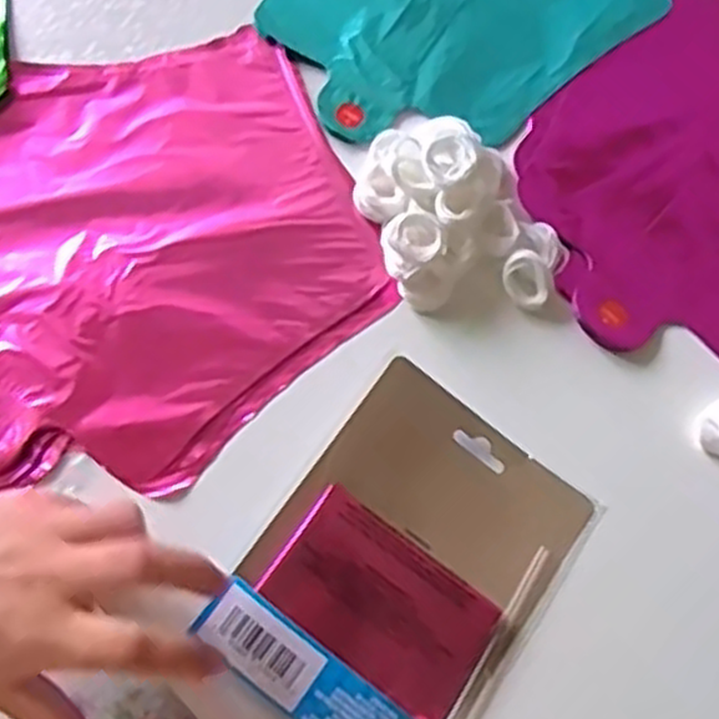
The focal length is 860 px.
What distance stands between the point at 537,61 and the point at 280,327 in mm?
221

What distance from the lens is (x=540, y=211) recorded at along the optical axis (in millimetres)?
449

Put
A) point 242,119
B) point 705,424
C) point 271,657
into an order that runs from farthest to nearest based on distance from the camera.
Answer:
point 242,119, point 705,424, point 271,657

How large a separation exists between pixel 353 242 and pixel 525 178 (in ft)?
0.33

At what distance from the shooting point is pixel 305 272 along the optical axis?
43.4cm

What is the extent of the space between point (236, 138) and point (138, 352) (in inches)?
5.12

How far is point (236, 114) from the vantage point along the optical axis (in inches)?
18.42

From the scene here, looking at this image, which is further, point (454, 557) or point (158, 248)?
point (158, 248)

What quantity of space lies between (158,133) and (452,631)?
29.5 cm

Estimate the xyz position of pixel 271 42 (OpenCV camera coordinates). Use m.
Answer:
(-0.051, -0.184, 0.485)

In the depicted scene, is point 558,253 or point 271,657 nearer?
point 271,657

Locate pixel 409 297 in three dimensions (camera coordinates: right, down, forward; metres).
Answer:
(0.025, -0.032, 0.431)

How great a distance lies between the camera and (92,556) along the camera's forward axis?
1.110 feet

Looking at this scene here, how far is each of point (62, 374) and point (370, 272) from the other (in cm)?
15.8

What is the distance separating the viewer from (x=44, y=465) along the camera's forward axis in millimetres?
402

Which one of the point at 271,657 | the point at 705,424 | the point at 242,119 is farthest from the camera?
the point at 242,119

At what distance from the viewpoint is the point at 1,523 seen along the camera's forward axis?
348 mm

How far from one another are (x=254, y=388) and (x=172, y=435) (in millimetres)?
44

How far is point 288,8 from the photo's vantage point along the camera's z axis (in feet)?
1.62

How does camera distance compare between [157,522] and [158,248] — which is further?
[158,248]

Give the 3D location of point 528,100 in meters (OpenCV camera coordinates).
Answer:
(0.097, -0.148, 0.479)

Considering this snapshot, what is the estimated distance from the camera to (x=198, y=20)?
493 mm

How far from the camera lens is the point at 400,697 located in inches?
14.59
